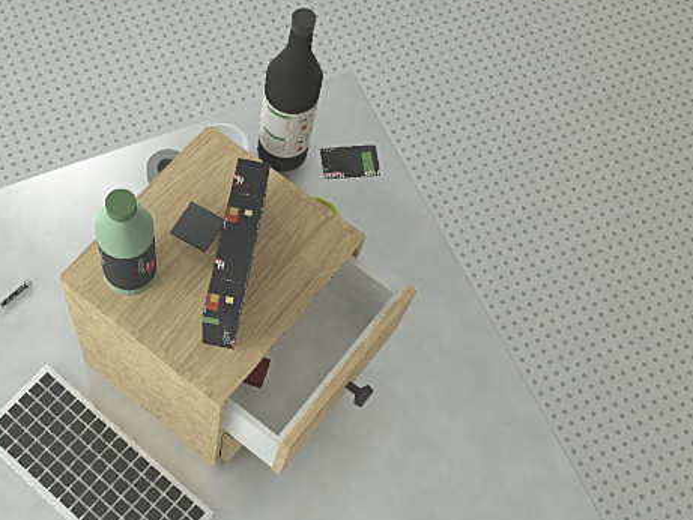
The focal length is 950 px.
proximity winner the card near (x=349, y=161) vs the spot at (x=414, y=133) = the card near (x=349, y=161)
est. distance the box near (x=235, y=254) to the card near (x=349, y=161) = 52.3 centimetres
the spot at (x=597, y=146)/the bottle near (x=127, y=244) closer to camera = the bottle near (x=127, y=244)
the spot at (x=597, y=146) → the bottle near (x=127, y=244) length = 200.5 centimetres
farther from camera (the spot at (x=118, y=235) vs the spot at (x=32, y=474)) = the spot at (x=32, y=474)
lens-to-box near (x=235, y=254) distance = 96.0 centimetres
measured depth of the spot at (x=142, y=274) = 97.8 centimetres
